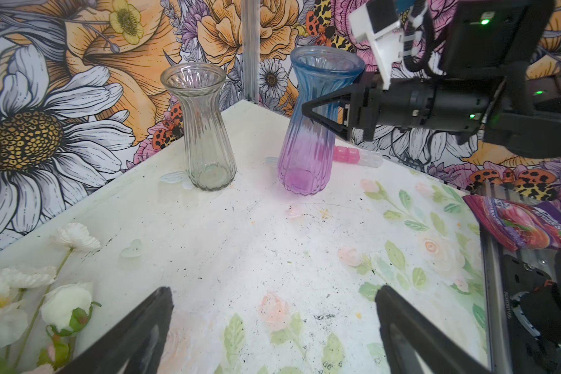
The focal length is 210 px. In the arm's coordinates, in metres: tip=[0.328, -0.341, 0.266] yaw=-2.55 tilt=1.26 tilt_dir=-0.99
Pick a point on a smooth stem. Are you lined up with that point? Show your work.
Smooth stem: at (27, 333)
Where the gripper would land if lowered vertically: (264, 370)
Offset right in the picture: about -0.318 m
Offset up in the picture: about 0.036 m
Picture right, in the arm's axes = (cos(yaw), sin(yaw)) = (cos(-2.55), sin(-2.55)) = (-0.830, -0.558)
Picture up, in the arm's axes = (-sin(yaw), cos(yaw)) = (0.558, -0.830)
Move = offset right * picture right + offset up * picture up = -0.318 * (-0.830, -0.558) + 0.036 * (0.558, -0.830) = (0.284, 0.148) m
New position = tip + move = (0.328, -0.341) + (0.284, 0.148) = (0.612, -0.193) m
Distance to move = sqrt(0.284^2 + 0.148^2) = 0.320 m
Lined up (within 0.02 m)? 0.320 >= 0.02, so no
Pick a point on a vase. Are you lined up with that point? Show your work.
Vase: at (194, 81)
Where the gripper would land if lowered vertically: (264, 370)
Offset right in the picture: about -0.126 m
Offset up in the picture: about 0.315 m
Picture right, in the arm's axes = (cos(yaw), sin(yaw)) = (cos(-2.55), sin(-2.55)) = (-0.830, -0.558)
Picture up, in the arm's axes = (-sin(yaw), cos(yaw)) = (0.558, -0.830)
Move = offset right * picture right + offset up * picture up = -0.126 * (-0.830, -0.558) + 0.315 * (0.558, -0.830) = (0.280, -0.191) m
New position = tip + move = (0.328, -0.341) + (0.280, -0.191) = (0.608, -0.532) m
Distance to move = sqrt(0.280^2 + (-0.191)^2) = 0.339 m
Lined up (within 0.02 m)? 0.339 >= 0.02, so no
